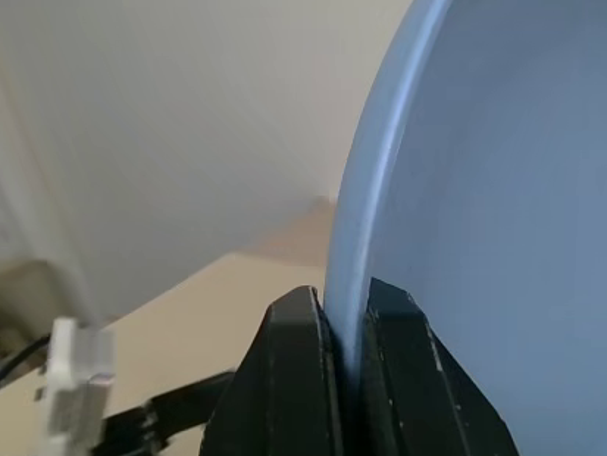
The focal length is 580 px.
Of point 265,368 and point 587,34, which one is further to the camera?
point 587,34

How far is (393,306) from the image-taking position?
7.8cm

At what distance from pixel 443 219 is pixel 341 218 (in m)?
0.044

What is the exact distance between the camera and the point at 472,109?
12.0 cm

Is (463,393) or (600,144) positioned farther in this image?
(600,144)

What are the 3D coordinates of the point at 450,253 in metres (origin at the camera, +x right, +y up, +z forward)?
(0.030, -0.005, 0.121)

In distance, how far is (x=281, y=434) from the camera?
0.201 feet

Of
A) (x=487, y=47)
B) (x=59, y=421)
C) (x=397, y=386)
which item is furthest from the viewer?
(x=59, y=421)

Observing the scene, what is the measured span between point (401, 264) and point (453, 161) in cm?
2.4

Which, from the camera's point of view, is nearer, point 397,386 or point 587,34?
point 397,386

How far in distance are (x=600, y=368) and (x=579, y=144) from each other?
2.71 inches

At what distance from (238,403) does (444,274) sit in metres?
0.066

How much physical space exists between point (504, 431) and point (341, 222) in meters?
0.033

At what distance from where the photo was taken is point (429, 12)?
0.080 m

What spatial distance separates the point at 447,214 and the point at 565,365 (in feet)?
0.233

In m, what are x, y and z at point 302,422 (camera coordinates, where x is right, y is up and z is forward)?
(0.000, -0.021, 0.063)

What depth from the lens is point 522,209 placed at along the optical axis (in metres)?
0.135

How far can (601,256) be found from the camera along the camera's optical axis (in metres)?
0.161

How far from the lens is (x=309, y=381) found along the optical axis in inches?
2.64

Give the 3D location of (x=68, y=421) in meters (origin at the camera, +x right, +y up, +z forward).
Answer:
(-0.100, -0.082, 0.237)

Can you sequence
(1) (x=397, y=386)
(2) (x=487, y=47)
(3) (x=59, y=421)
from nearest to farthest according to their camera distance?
(1) (x=397, y=386), (2) (x=487, y=47), (3) (x=59, y=421)

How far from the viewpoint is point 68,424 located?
9.33 inches

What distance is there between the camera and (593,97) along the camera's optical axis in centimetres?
14.7
